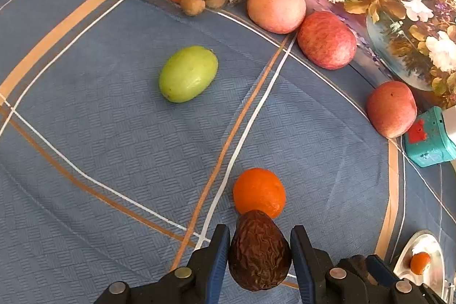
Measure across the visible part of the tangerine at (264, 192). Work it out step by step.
Actual size ≈ 3.7 cm
Opposite edges: (233, 188), (285, 196)
Size in pixels = √((285 − 233)² + (196 − 188)²) = 53 px
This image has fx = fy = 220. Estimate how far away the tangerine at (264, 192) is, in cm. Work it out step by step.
Depth = focal length × actual size / size in pixels = 220 × 3.7 / 53 = 15.4 cm
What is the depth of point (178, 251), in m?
0.139
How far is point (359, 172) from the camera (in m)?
0.232
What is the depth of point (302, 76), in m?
0.232
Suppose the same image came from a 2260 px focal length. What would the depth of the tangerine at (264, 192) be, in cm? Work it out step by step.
Depth = focal length × actual size / size in pixels = 2260 × 3.7 / 53 = 157.8 cm
